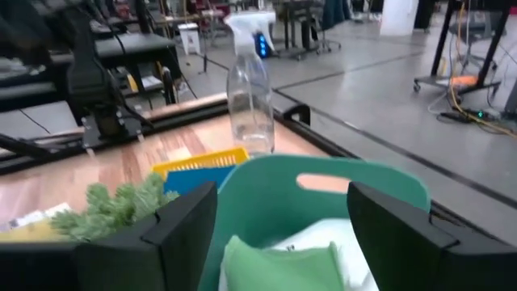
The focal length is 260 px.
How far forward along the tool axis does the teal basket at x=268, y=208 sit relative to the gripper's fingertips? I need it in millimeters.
~168 mm

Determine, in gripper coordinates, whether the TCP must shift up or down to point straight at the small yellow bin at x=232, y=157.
Down

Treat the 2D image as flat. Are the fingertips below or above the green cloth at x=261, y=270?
Above

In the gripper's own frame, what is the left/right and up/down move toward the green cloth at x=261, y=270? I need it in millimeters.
9 mm left, 118 mm down

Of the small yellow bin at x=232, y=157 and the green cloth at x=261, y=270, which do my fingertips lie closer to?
The green cloth

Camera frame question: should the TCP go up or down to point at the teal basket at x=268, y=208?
Down

